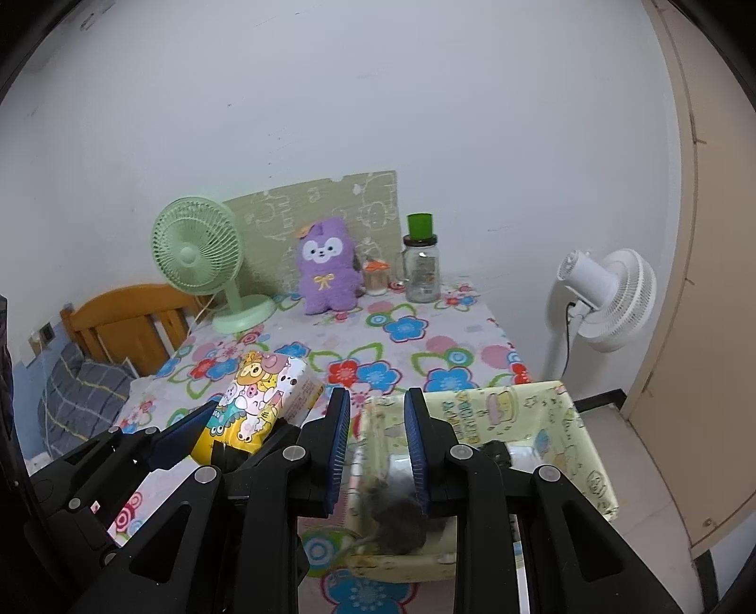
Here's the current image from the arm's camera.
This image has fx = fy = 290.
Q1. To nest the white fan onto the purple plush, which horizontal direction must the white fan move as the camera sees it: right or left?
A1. Left

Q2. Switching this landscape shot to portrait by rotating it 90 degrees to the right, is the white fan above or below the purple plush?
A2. Below

